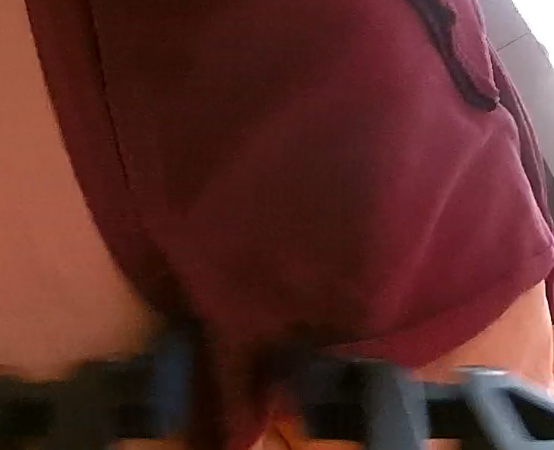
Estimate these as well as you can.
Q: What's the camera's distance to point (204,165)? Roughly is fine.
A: 16 cm.
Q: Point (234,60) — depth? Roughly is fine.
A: 16 cm.
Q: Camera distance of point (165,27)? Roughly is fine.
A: 16 cm.
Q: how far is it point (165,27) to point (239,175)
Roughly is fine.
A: 5 cm.
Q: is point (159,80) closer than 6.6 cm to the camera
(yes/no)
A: No.
